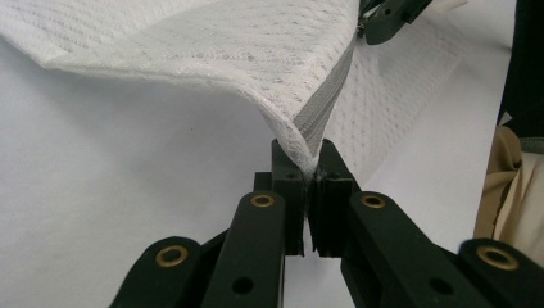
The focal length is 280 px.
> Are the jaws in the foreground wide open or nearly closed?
Nearly closed
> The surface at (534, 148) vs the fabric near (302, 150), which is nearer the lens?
The fabric near (302, 150).
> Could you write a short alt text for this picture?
A black gripper pinches the corner of a white textured cloth above a pale surface.
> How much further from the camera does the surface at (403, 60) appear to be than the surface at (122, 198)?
Roughly 10.1 cm.
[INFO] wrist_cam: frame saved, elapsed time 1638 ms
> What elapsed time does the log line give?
The log line gives an elapsed time of 1638 ms.
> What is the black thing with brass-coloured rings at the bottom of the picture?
Gripper
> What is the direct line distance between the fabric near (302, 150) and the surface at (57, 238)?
Roughly 9.7 cm.
